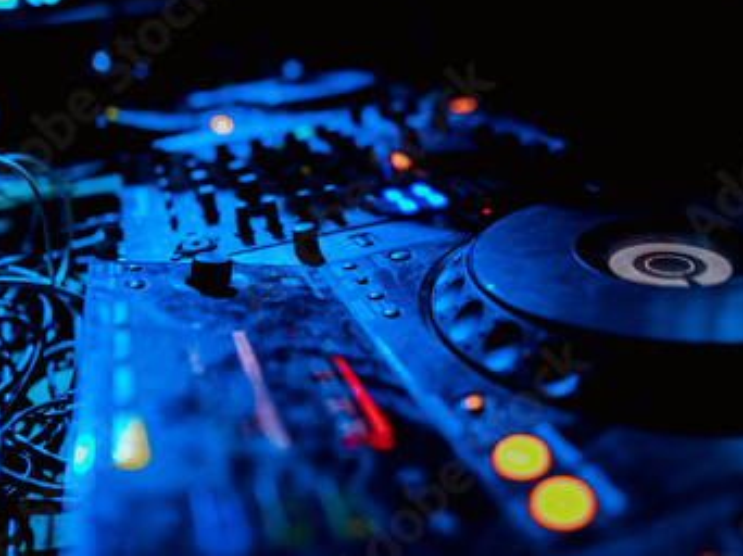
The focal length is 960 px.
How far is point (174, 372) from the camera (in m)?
0.427
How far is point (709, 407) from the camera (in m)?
0.377
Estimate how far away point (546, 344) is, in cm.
40.6
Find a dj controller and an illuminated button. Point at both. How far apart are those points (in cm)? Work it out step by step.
Dj controller: pixel (479, 346), depth ≈ 42.7 cm
Illuminated button: pixel (563, 502), depth ≈ 34.4 cm
Offset across the image ≈ 4.9 cm
Depth offset = 42.7 − 34.4 = 8.3 cm
Total distance = √(offset across the image² + depth offset²) = √(4.9² + 8.3²) = 9.6 cm
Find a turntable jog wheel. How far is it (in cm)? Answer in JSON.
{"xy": [648, 302], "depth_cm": 41.8}
